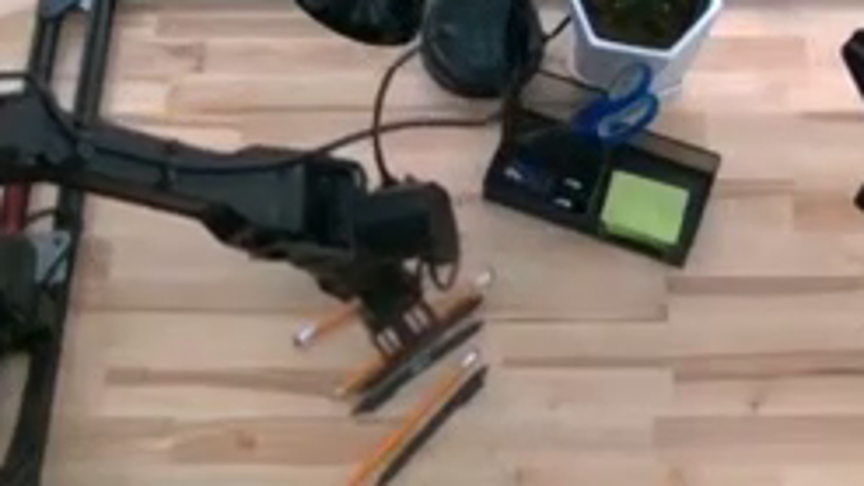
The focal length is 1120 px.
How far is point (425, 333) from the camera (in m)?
0.905
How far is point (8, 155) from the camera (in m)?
0.677
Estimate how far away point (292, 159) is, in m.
0.799
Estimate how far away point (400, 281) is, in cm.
94.2
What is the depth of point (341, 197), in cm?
82.5
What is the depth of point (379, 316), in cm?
93.8
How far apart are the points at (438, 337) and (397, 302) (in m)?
0.058
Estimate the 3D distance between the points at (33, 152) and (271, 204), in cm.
16.2
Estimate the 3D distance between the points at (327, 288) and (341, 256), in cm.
9.9
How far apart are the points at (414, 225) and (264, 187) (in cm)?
11.4
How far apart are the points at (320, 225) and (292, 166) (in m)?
0.070
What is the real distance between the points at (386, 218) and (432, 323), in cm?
13.3
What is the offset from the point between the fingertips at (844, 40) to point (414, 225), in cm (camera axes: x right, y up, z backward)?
-31.1, -13.5, -1.4
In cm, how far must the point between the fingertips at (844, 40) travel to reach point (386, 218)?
35.6
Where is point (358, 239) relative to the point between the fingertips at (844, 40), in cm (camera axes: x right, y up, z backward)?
-35.3, -14.6, -2.2
